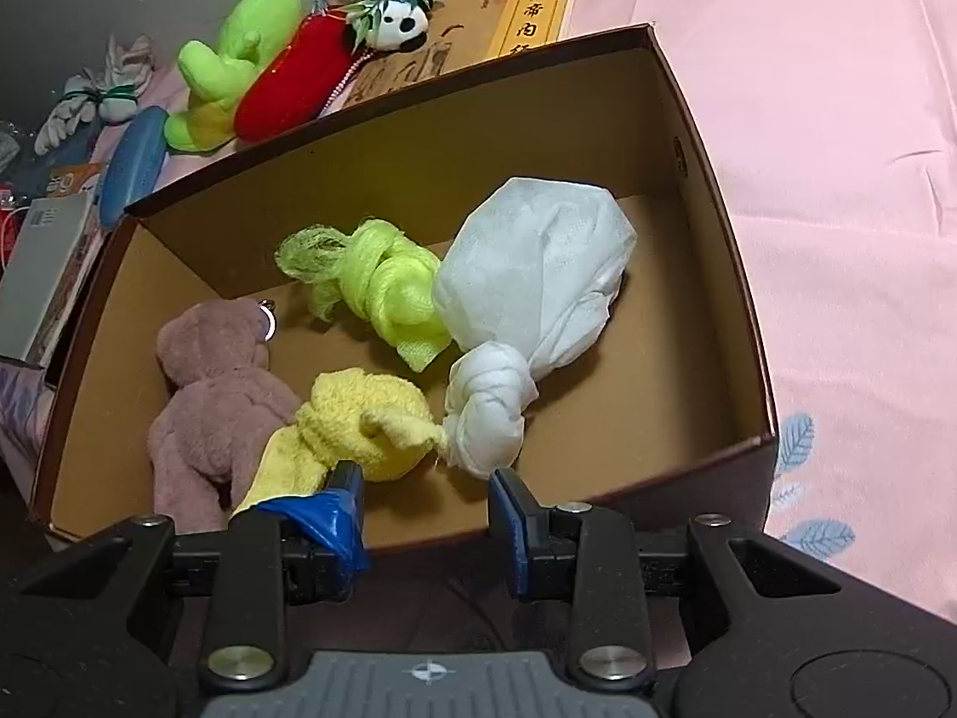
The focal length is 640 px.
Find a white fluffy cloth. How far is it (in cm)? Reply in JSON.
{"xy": [528, 278], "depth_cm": 27.6}
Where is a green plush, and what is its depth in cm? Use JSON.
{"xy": [264, 20], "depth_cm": 56.2}
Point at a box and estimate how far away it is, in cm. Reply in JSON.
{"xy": [661, 424], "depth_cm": 27.4}
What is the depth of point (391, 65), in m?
0.51
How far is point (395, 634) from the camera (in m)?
0.27
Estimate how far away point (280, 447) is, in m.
0.30
